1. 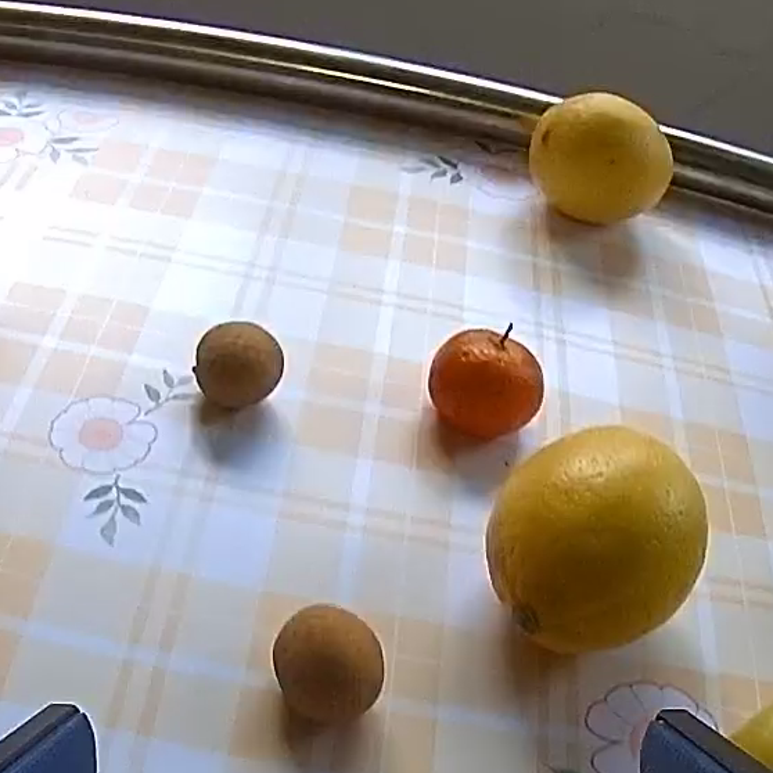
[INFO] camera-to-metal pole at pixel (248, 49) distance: 44.0 cm
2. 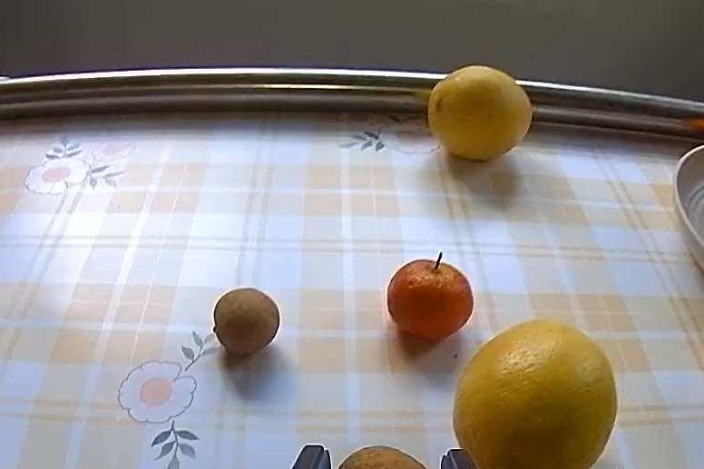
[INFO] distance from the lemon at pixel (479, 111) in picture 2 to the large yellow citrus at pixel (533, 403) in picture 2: 20.8 cm
